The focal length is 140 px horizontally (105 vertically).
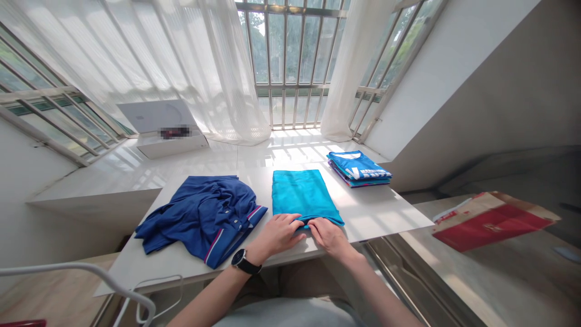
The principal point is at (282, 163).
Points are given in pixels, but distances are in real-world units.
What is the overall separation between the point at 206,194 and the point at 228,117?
745mm

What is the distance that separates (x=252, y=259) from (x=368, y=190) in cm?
50.6

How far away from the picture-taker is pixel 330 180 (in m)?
0.621

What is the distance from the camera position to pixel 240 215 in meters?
0.440

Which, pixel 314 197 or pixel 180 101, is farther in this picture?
pixel 180 101

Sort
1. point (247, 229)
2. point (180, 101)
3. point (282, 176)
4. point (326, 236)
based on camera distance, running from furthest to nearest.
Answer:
point (180, 101) → point (282, 176) → point (247, 229) → point (326, 236)

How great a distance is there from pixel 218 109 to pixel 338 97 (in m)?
0.837

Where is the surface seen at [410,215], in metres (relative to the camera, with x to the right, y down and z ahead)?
(0.433, 0.235, 0.474)

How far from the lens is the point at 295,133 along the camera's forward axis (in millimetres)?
1196

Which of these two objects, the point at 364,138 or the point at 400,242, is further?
the point at 364,138

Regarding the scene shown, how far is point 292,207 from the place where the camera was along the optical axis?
1.573 feet

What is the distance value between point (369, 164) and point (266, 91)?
92.5cm

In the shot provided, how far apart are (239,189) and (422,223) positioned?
628mm

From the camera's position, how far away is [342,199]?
1.736 ft

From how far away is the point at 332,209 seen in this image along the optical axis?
1.559 feet

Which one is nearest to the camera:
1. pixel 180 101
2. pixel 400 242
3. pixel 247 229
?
pixel 247 229

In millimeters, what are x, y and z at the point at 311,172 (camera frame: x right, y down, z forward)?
(131, 57, 637)

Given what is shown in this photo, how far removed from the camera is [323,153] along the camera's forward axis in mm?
934

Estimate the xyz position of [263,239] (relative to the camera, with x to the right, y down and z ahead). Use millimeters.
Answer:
(-47, 240, 332)

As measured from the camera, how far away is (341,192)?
1.839 feet

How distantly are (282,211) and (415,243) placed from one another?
0.674 meters

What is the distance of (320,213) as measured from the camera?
1.485ft
